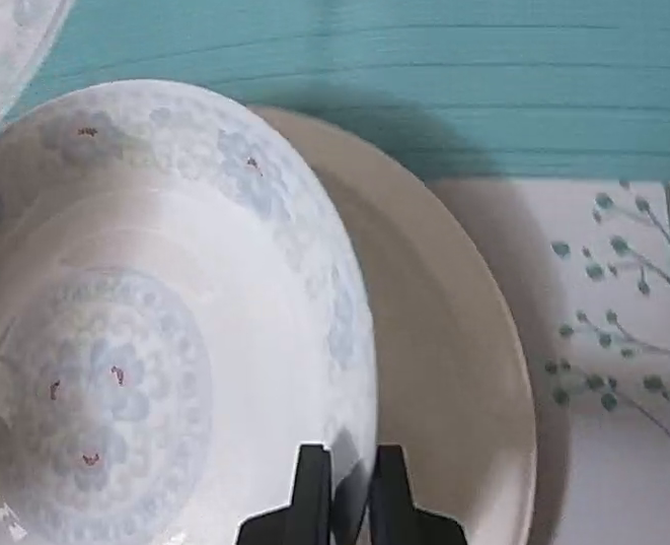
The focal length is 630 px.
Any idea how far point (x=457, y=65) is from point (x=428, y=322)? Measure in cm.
about 9.2 cm

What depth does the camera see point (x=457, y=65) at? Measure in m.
about 0.205 m

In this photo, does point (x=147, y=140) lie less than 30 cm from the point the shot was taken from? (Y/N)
Y

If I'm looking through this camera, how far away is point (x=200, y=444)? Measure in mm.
about 152 mm

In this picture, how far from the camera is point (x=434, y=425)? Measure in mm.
about 167 mm

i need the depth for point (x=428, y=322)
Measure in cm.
about 17.6 cm

